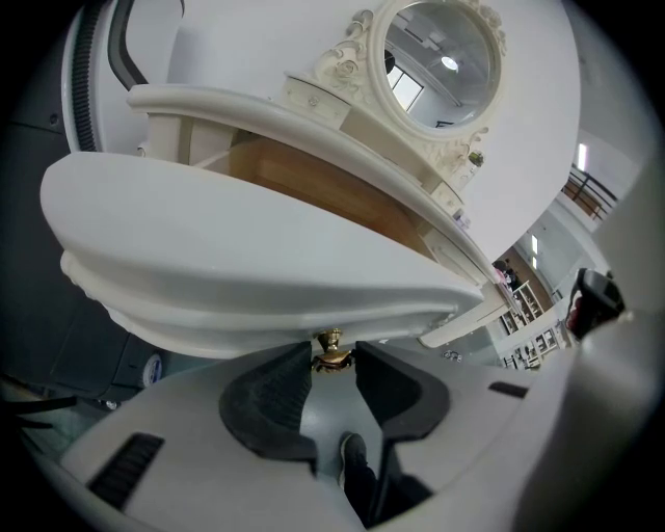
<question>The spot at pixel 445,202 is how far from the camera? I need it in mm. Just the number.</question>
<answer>490</answer>
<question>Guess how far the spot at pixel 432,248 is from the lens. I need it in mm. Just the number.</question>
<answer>296</answer>
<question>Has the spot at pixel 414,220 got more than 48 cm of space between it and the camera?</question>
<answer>No</answer>
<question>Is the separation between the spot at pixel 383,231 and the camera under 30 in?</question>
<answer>Yes</answer>
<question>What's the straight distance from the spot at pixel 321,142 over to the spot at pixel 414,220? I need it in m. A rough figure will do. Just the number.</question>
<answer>0.23</answer>
